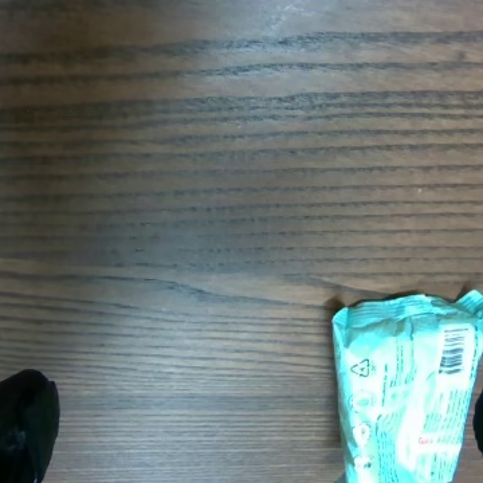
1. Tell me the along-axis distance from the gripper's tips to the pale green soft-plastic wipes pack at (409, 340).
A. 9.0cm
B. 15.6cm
A
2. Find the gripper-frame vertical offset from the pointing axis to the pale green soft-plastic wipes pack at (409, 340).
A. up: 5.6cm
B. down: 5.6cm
B
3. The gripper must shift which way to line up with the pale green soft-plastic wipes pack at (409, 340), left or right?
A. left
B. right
B
